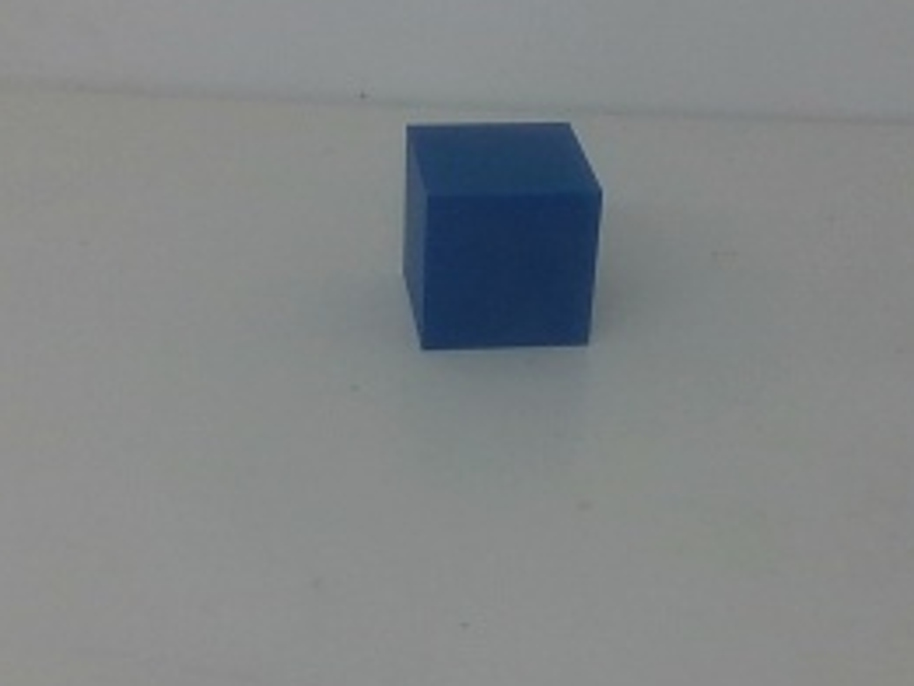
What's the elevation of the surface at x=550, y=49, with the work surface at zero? 27 millimetres
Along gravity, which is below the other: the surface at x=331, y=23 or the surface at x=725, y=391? The surface at x=725, y=391
